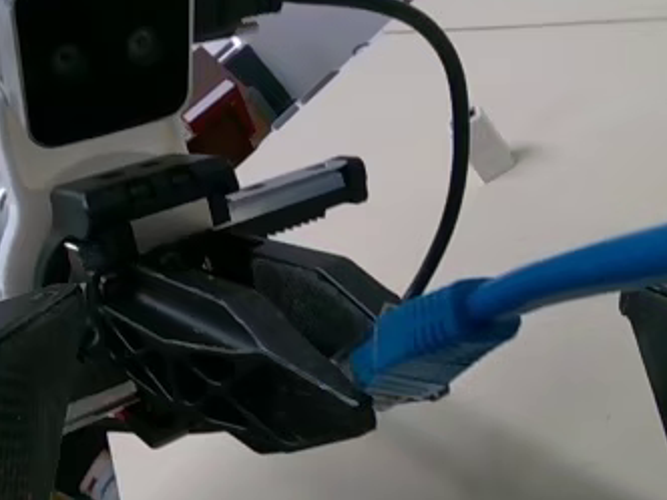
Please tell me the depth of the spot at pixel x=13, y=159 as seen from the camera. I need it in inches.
6.7 inches
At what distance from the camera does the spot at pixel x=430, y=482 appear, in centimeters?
28.2 centimeters
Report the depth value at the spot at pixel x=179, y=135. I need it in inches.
7.4 inches
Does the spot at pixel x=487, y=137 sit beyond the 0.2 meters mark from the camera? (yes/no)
Yes
